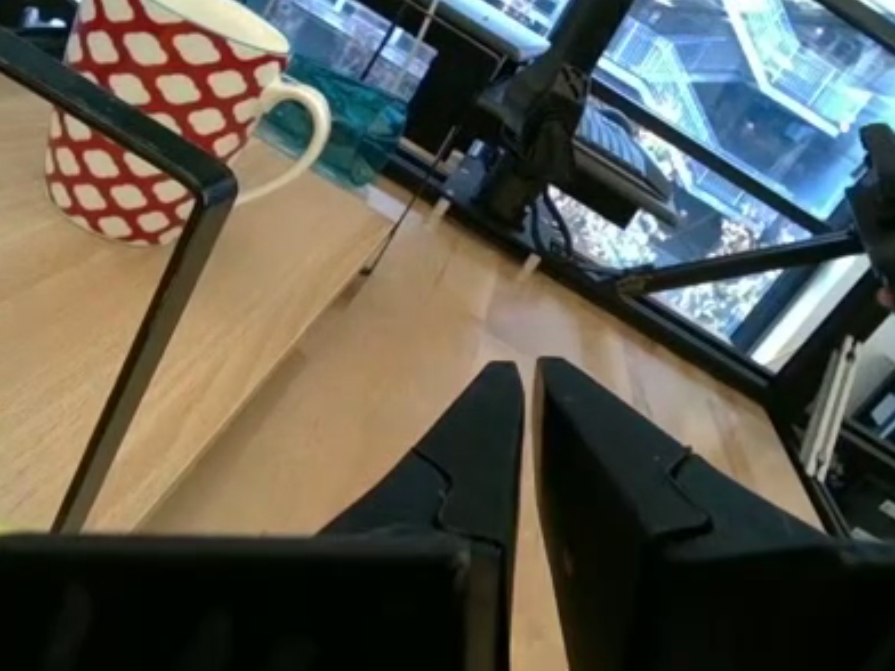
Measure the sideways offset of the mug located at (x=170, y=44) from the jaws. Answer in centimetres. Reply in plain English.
11.5 centimetres to the left or so.

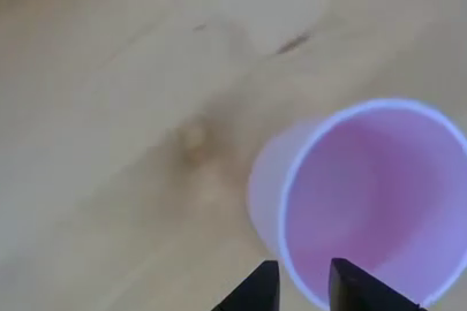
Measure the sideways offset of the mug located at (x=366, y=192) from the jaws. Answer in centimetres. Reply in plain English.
5.3 centimetres to the right or so.

